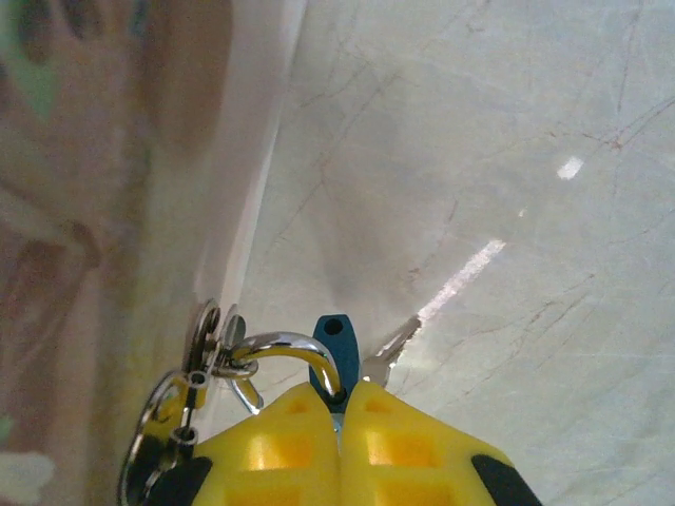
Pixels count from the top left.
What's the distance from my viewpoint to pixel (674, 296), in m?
about 0.126 meters
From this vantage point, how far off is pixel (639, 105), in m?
about 0.109 meters
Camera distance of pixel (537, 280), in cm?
about 12.6 centimeters
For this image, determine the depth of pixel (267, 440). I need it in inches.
about 2.8 inches
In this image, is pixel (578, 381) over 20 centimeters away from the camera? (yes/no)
no
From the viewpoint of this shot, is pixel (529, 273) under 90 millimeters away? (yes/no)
no
